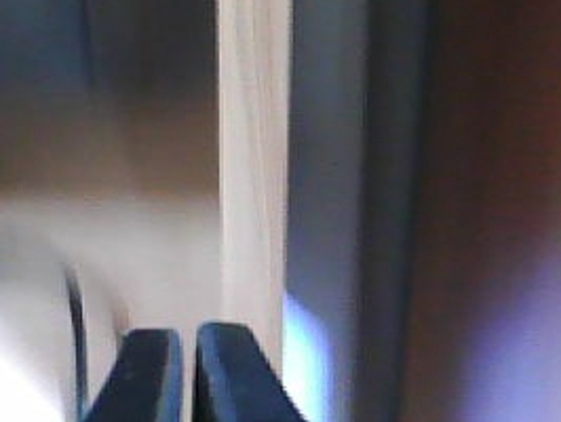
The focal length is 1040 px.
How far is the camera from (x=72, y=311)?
409mm

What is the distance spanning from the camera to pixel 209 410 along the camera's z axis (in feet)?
0.322

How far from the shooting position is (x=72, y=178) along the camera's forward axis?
0.505m

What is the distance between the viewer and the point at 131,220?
1.551 ft

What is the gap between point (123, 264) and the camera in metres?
0.444

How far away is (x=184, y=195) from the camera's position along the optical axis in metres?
0.491

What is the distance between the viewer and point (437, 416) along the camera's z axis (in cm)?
76.6

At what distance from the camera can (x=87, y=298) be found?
1.391 ft
